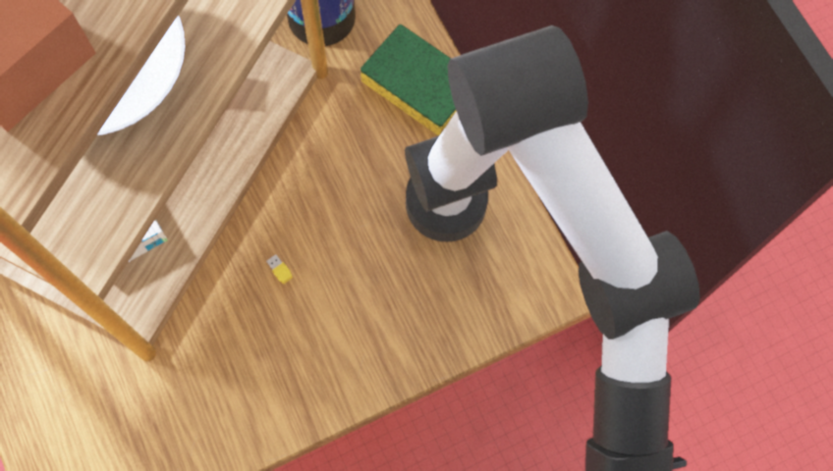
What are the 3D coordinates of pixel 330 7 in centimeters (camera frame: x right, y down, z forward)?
(-8.9, -23.6, 104.3)

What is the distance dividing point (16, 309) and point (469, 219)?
464 millimetres

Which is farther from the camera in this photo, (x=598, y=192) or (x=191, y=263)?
(x=191, y=263)

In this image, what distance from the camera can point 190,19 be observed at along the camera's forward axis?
904 mm

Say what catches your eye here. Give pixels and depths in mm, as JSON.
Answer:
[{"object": "USB stick", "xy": [279, 269], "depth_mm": 1022}]

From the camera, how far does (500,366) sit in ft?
5.586

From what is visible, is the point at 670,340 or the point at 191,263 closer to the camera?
the point at 191,263

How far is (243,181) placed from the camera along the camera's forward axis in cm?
104.3

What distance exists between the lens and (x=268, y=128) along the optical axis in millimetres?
1063

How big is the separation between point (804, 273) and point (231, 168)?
3.723 feet

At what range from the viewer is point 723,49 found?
0.972m

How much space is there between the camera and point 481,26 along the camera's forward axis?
1.649 metres

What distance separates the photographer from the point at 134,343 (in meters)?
0.930

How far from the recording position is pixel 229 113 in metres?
1.067

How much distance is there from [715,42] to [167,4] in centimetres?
53.9

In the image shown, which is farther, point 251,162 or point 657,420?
point 251,162

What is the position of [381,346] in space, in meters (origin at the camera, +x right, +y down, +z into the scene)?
(-0.035, 0.111, 1.008)
